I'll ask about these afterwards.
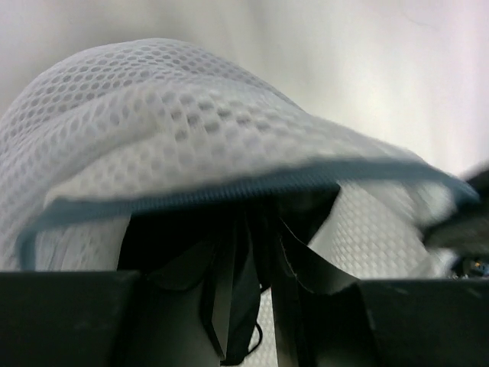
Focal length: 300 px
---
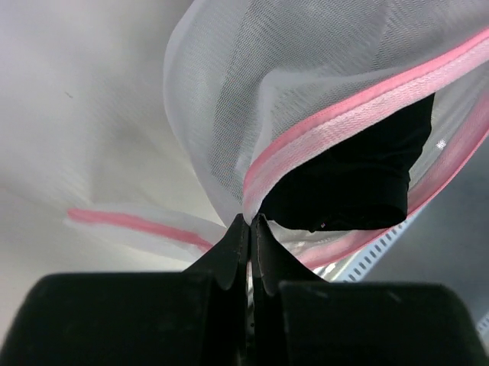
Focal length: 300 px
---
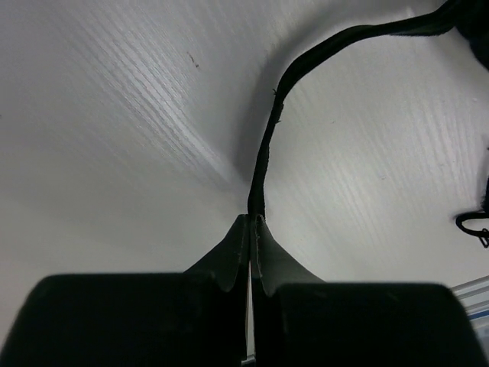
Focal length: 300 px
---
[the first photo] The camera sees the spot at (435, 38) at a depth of 28.2 centimeters.
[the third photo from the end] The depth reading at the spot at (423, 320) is 3.1 centimeters.
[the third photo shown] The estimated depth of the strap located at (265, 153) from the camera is 14.5 centimeters.
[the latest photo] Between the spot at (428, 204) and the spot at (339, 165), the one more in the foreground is the spot at (339, 165).
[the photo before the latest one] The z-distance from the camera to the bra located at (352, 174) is 17.8 centimeters.
